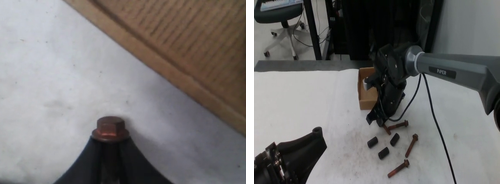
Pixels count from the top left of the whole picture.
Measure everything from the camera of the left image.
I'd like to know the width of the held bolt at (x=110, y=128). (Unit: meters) 0.018 meters
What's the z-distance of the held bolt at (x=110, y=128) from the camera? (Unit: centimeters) 11.2 centimeters
